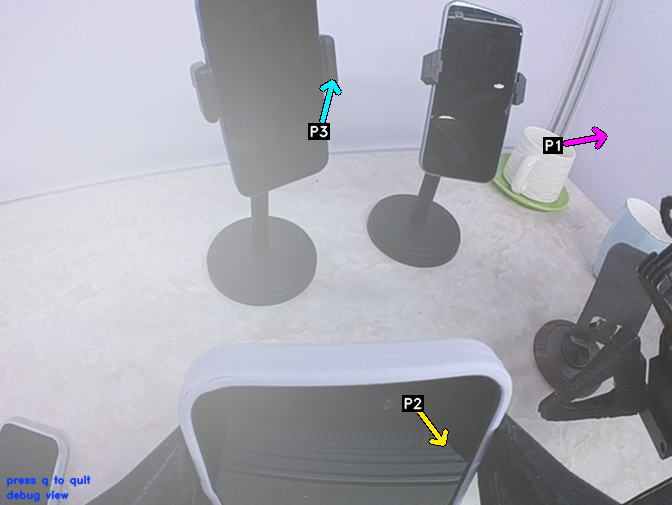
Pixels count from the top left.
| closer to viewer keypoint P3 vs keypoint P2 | keypoint P2 |
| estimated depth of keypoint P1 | 22.7 inches |
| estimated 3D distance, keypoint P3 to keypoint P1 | 25.3 inches |
